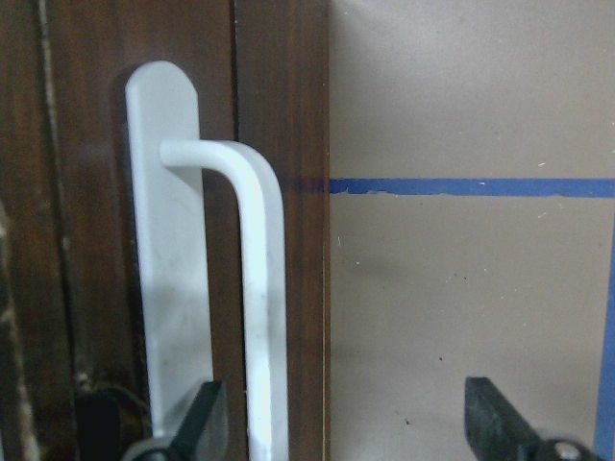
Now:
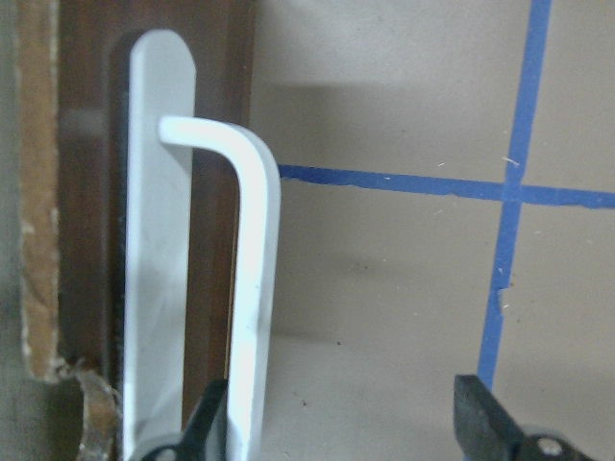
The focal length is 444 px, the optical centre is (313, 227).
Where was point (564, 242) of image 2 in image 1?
out of view
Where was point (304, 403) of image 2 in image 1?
[407, 422]
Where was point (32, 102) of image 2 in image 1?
moved
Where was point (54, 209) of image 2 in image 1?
moved
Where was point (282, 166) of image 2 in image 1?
[366, 181]
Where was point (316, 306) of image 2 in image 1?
[413, 322]
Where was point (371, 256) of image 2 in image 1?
[469, 267]
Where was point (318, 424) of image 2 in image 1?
[424, 444]
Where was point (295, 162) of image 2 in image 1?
[380, 175]
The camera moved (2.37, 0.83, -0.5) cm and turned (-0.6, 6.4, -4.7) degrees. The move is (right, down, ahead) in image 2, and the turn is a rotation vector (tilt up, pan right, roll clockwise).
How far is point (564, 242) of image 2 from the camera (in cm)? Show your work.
In image 1: out of view, so can't triangulate
Depth by eye ≈ 24.1 cm
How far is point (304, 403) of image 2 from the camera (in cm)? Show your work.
In image 1: (407, 422)
Lens distortion: small
With the camera's turn undone = (407, 422) rotated by (0.6, -6.4, 4.7) degrees = (340, 418)
Shift in x = 340 − 304 = 36 px
Pixels from centre = 340 − 313 = 27 px
Depth = (focal length × move right − pixels from centre × move ahead) / shift = (444 × 2.37 − 27 × (-0.5)) / 36 = (1052.28 − (-13.5)) / 36 = 1065.78 / 36 = 29.6 cm
